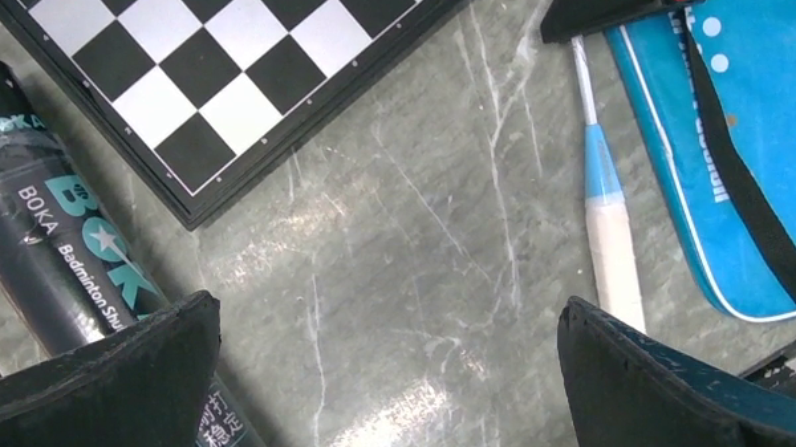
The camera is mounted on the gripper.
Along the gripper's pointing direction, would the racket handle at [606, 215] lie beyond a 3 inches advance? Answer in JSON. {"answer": true}
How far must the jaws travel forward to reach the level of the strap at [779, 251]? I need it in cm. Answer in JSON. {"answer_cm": 15.1}
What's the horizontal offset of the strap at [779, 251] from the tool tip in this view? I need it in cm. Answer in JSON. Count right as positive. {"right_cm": 24.6}
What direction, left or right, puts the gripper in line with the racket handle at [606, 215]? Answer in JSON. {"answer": "right"}
